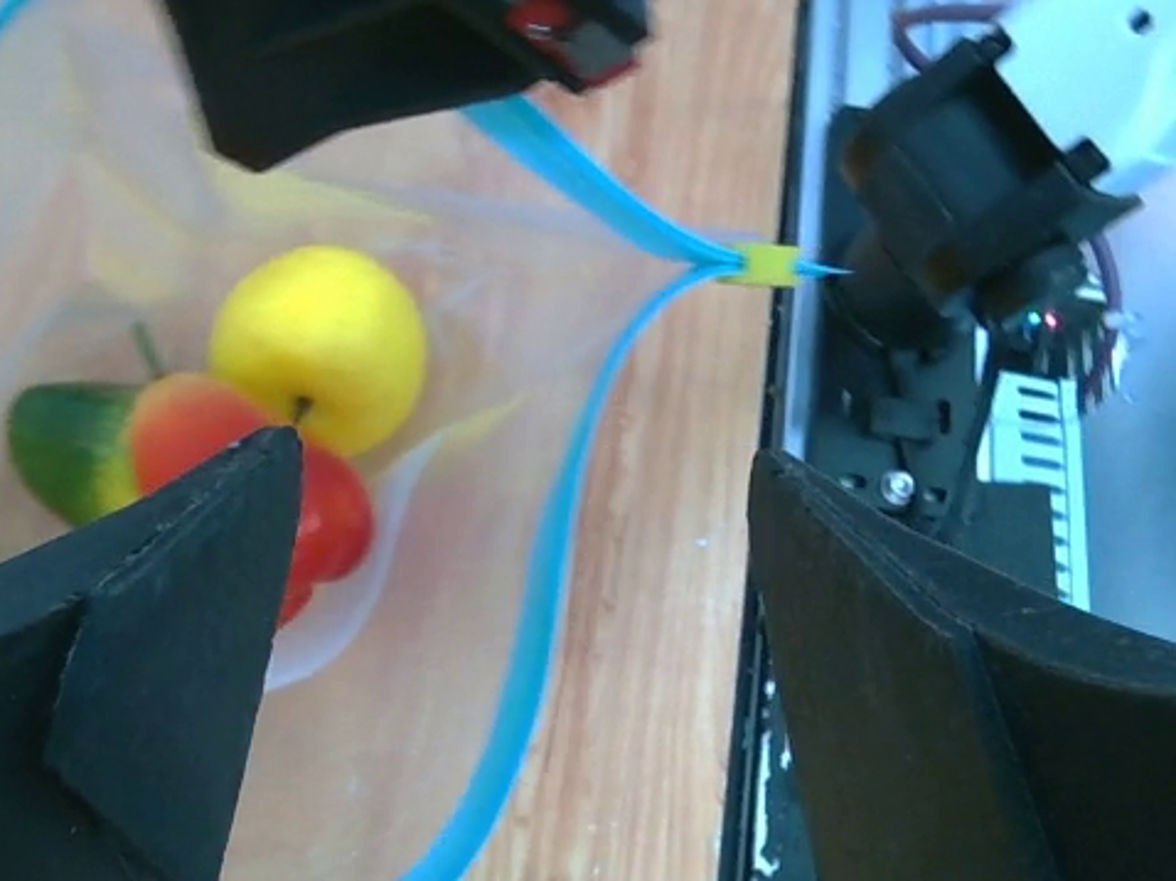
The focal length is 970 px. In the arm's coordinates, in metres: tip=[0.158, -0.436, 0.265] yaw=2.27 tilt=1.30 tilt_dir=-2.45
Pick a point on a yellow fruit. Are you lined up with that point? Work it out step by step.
Yellow fruit: at (321, 335)
Going straight down, the gripper lands at: (517, 650)
Offset right in the image ~ -0.071 m
Offset up in the image ~ 0.094 m
Image right, in the arm's axes = (cos(yaw), sin(yaw)) = (cos(2.27), sin(2.27)) = (-0.644, 0.765)
Image up, in the arm's axes = (-sin(yaw), cos(yaw)) = (-0.765, -0.644)
Move = offset right * image right + offset up * image up = -0.071 * (-0.644, 0.765) + 0.094 * (-0.765, -0.644) = (-0.026, -0.115) m
Target = tip + move = (0.158, -0.436) + (-0.026, -0.115) = (0.132, -0.551) m
Distance to move = sqrt((-0.026)**2 + (-0.115)**2) = 0.118 m
Lined up (within 0.02 m)? 0.118 >= 0.02, so no
